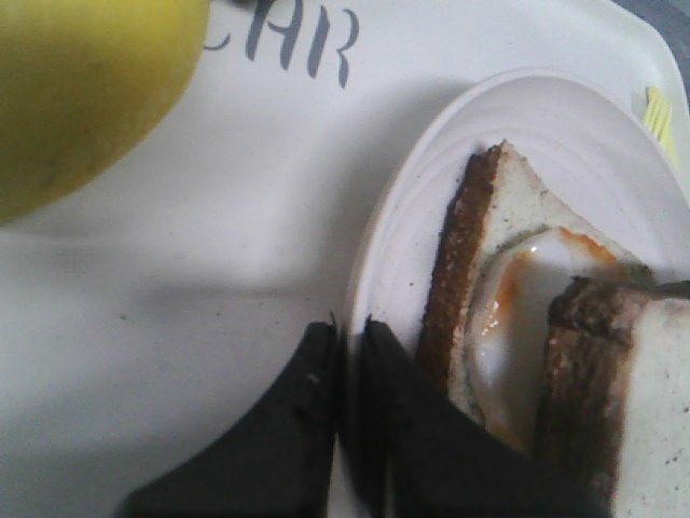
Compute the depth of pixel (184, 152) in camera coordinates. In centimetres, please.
Depth: 14.1 cm.
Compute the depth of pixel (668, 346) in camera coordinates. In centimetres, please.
Depth: 14.6 cm.
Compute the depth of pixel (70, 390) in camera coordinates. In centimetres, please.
Depth: 11.6 cm.
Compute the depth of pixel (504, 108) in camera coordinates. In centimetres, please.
Depth: 18.1 cm.
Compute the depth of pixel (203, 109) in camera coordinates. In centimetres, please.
Depth: 14.6 cm.
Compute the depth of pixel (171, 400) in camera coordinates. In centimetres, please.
Depth: 12.7 cm.
